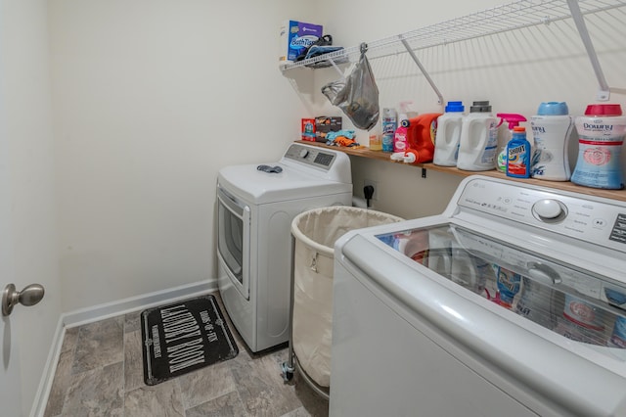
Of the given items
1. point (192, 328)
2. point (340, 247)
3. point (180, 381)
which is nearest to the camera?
point (340, 247)

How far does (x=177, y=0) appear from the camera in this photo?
2082mm

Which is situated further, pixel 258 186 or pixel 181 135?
pixel 181 135

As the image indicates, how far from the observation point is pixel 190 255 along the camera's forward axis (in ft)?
7.98

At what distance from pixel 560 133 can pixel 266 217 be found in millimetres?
1235

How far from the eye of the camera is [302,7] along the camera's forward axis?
8.16ft

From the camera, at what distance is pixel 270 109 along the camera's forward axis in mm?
2484

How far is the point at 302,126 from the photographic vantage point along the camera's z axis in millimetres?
2584

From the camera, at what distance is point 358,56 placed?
82.5 inches

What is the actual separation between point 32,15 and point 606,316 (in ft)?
7.62

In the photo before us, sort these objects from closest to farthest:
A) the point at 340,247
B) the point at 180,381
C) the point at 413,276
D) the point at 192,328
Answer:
the point at 413,276 → the point at 340,247 → the point at 180,381 → the point at 192,328

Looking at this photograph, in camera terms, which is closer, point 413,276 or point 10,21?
point 413,276

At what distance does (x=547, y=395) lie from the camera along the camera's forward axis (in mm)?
498

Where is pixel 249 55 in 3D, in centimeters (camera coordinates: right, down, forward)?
(-43, -105, 235)

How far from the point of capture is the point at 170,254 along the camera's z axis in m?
2.36

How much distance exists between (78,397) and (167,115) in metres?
1.60

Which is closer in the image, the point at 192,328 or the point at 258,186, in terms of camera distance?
the point at 258,186

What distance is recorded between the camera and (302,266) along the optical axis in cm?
149

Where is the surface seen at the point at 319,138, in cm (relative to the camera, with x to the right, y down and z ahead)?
(4, -49, 239)

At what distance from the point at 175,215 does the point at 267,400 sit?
1.33 meters

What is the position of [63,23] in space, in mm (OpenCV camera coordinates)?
(-1347, -999, 1844)

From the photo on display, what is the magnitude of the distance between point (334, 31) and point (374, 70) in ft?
1.70

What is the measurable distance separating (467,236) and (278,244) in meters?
0.99
